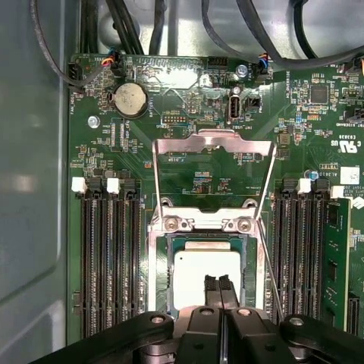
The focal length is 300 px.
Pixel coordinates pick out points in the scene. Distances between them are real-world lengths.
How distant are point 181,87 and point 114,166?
6.8cm

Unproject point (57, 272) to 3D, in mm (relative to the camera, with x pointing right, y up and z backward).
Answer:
(-78, -57, -192)

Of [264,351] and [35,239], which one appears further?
[35,239]

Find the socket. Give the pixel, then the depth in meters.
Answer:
[167, 285], 0.199 meters

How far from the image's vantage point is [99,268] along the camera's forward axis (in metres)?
0.20

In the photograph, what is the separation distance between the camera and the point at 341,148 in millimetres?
197

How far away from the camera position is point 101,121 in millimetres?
201

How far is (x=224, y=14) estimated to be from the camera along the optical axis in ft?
0.70

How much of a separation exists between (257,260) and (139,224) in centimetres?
8.2

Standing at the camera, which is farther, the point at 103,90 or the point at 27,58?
the point at 103,90

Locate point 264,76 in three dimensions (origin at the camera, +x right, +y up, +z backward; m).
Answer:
(0.053, 0.067, -0.188)

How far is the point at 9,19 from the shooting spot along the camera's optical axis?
0.470 feet

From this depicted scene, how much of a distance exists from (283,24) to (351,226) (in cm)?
15.0

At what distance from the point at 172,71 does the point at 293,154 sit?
98mm

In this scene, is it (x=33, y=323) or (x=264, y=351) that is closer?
(x=264, y=351)

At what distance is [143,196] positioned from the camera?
0.658 ft

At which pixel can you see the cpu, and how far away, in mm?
(192, 277), 191 mm

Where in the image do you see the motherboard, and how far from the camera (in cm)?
(317, 122), 19.7 cm

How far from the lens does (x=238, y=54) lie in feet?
0.53

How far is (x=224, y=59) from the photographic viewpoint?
194 millimetres
